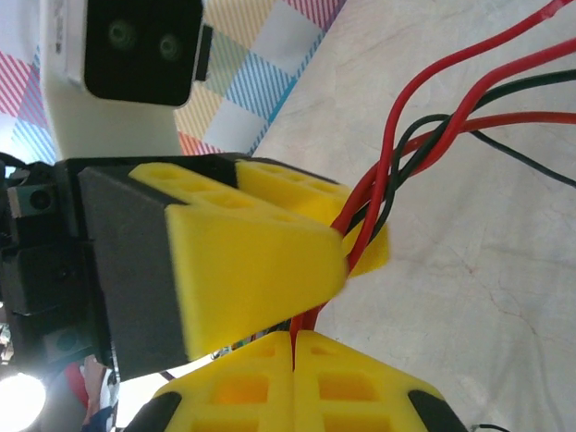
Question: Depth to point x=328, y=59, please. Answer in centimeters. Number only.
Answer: 50.4

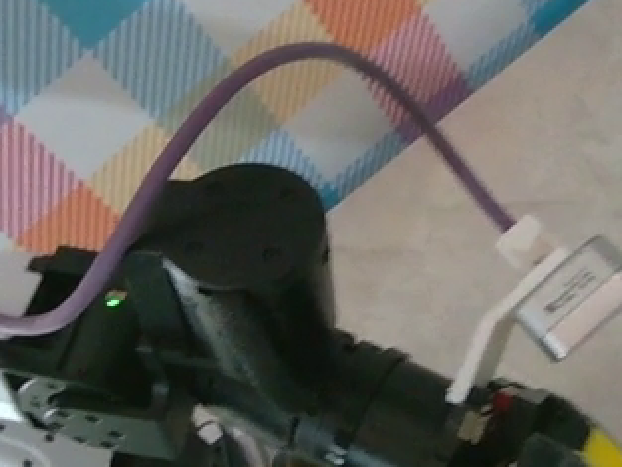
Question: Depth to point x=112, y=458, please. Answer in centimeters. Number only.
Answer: 45.8

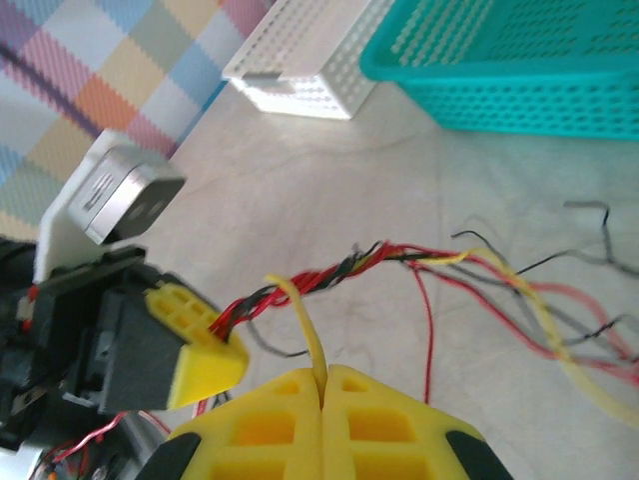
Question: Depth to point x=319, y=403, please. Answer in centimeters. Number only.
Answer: 7.3

